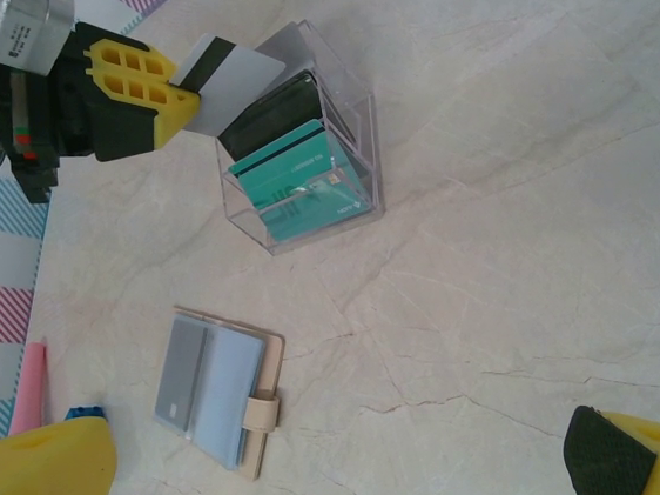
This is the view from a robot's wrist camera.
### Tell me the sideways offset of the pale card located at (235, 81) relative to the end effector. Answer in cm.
left by 6.3

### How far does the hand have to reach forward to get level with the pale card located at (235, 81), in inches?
9.2

